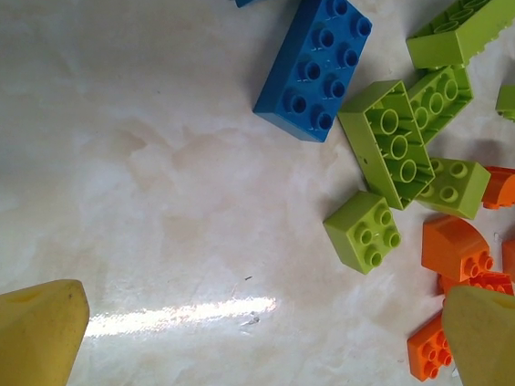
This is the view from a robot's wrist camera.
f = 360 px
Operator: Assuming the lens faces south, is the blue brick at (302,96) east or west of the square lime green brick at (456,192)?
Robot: east
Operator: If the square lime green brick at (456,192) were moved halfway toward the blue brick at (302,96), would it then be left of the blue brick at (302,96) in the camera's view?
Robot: no
